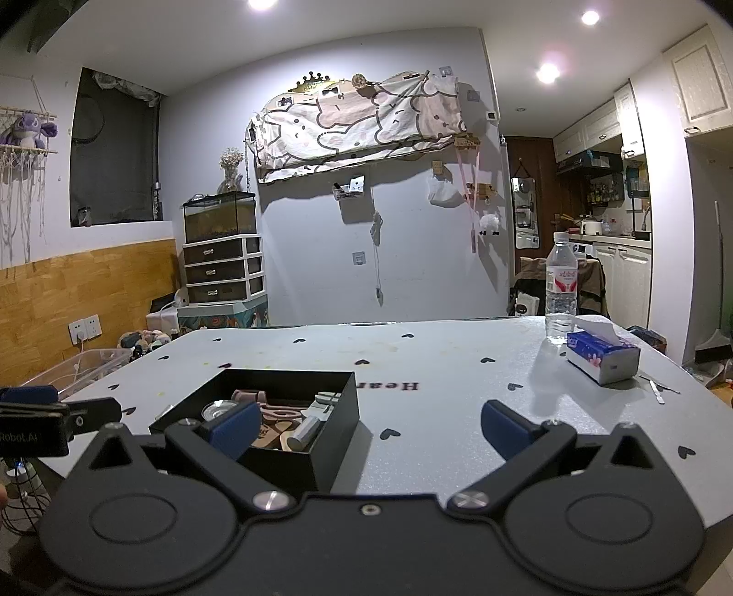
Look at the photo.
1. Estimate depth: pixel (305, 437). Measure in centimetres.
33.6 cm or so.
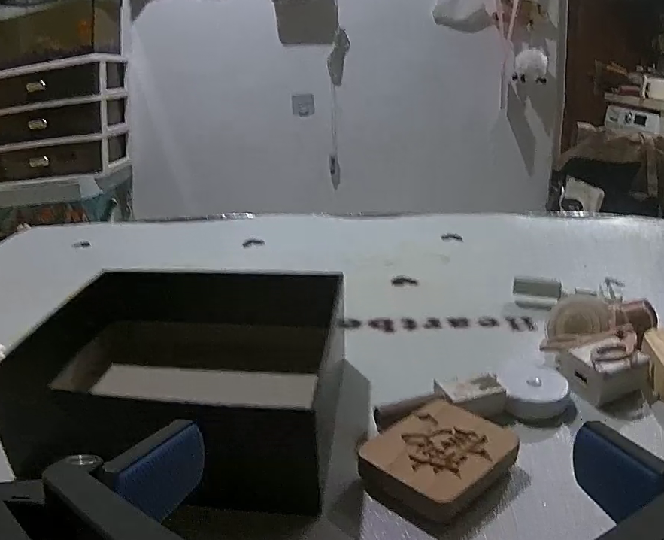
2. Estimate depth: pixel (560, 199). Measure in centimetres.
140.5 cm or so.
